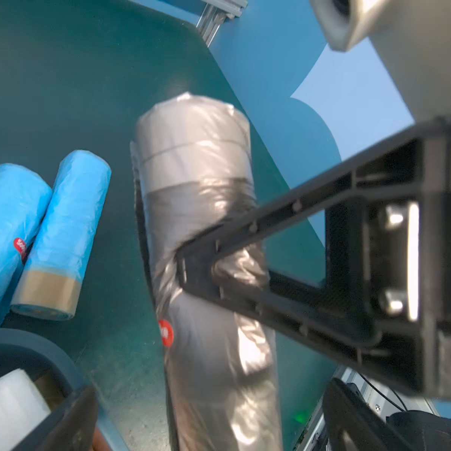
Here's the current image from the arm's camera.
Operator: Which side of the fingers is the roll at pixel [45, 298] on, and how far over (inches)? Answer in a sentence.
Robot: Laterally, the roll at pixel [45, 298] lies away from the gripper tips by 5 inches left.
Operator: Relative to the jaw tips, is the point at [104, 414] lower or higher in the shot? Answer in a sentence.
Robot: The point at [104, 414] is lower in the shot.
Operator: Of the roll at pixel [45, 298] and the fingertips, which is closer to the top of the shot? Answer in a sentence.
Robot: The roll at pixel [45, 298] is nearer the top of the shot than the fingertips.
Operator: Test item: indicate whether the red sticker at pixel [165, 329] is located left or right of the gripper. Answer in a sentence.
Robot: The red sticker at pixel [165, 329] lies to the gripper's left.
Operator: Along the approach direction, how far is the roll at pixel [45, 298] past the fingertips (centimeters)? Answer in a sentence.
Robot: Along the tool axis, the roll at pixel [45, 298] sits beyond the tool tip by 9 centimeters.
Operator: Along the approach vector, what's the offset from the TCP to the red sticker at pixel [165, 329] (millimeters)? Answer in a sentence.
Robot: Projected onto the approach axis, the distance from the fingertips to the red sticker at pixel [165, 329] comes to 13 millimeters.
